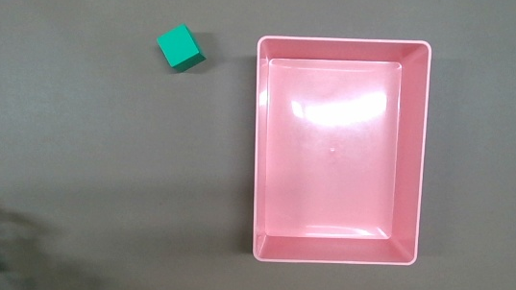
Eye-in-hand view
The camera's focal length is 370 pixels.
Q: is the green cube located at column 183, row 53 thinner than 0.1 meters across
A: yep
Q: What's the straight distance from the green cube located at column 183, row 53 over to the pink bin located at column 343, row 103? I need it in m.
A: 0.264 meters
Q: what depth is the green cube located at column 183, row 53 at
I need it in m.
A: 0.559 meters
